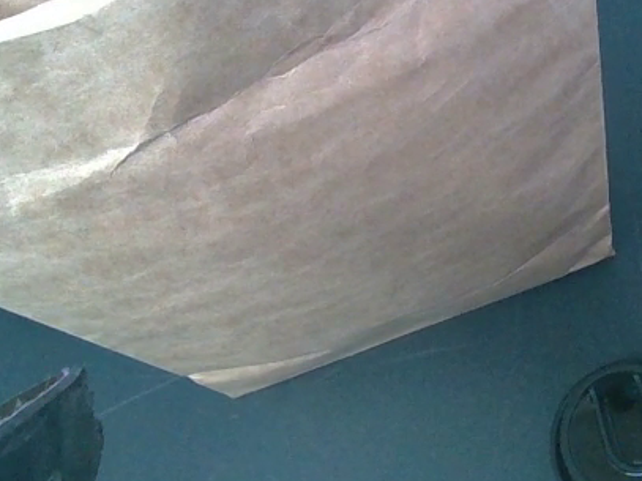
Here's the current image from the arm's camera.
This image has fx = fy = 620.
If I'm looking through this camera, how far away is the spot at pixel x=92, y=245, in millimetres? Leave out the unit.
212

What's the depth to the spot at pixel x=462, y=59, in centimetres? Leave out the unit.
19.0

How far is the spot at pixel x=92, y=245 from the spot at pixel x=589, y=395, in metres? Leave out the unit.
0.249

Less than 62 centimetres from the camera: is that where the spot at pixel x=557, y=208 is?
Yes

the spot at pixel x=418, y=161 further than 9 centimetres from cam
Yes

